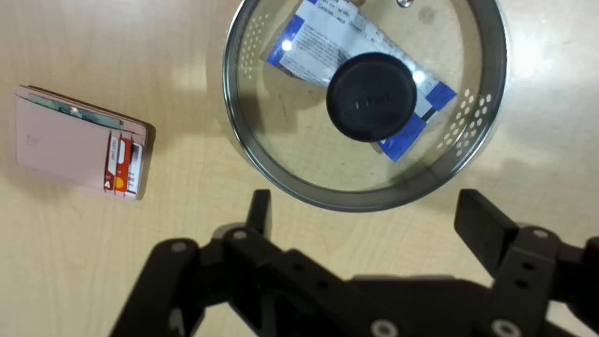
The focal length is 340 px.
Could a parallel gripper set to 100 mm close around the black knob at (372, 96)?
yes

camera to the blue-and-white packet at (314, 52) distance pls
255 mm

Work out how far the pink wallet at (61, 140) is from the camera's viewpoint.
296 mm

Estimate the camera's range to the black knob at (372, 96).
203 mm

